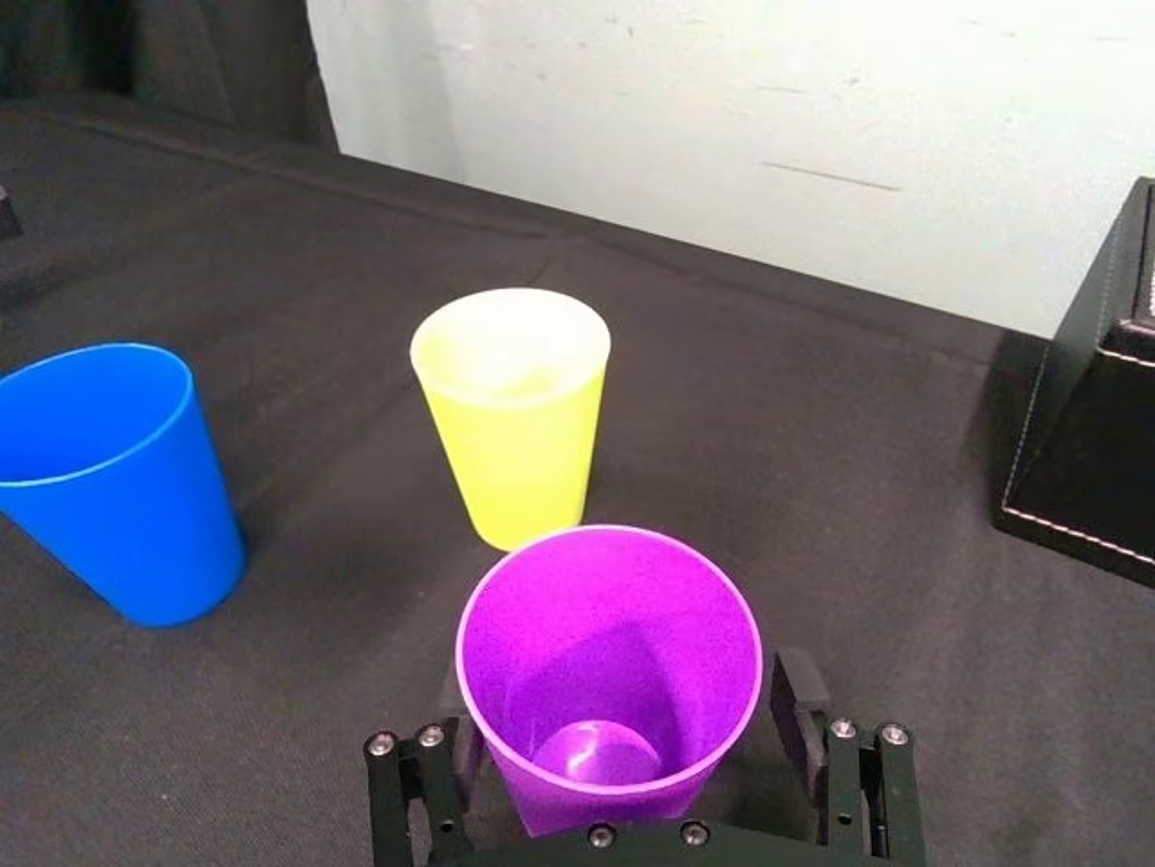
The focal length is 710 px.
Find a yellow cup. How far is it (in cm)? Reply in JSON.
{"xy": [508, 360], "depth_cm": 25.9}
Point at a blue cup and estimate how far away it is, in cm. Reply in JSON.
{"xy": [110, 470], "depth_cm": 19.0}
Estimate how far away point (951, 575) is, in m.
0.261
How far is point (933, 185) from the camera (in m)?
0.587
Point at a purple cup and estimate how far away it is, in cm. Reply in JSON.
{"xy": [610, 645], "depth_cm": 18.2}
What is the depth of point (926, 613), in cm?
24.9
